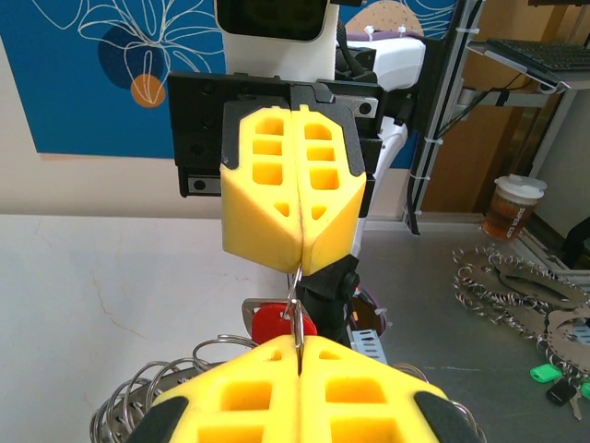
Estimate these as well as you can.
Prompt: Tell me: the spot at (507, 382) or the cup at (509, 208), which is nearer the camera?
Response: the spot at (507, 382)

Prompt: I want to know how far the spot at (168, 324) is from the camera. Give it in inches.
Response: 21.4 in

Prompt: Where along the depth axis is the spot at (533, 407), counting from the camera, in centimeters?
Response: 47.8 cm

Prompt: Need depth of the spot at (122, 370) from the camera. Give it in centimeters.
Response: 47.4 cm

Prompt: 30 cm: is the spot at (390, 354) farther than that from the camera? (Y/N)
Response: Y

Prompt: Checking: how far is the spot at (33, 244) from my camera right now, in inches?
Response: 26.5 in

